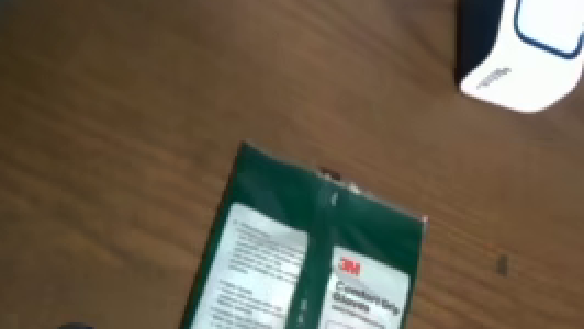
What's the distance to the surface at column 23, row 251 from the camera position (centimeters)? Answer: About 38.6 centimeters
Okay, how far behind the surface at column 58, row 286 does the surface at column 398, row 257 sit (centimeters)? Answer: About 8.8 centimeters
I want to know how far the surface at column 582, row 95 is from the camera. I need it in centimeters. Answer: About 61.4 centimeters
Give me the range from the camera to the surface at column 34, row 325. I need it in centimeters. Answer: About 38.0 centimeters
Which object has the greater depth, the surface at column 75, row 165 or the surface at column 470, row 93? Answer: The surface at column 470, row 93
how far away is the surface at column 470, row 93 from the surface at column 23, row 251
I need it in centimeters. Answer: About 33.1 centimeters
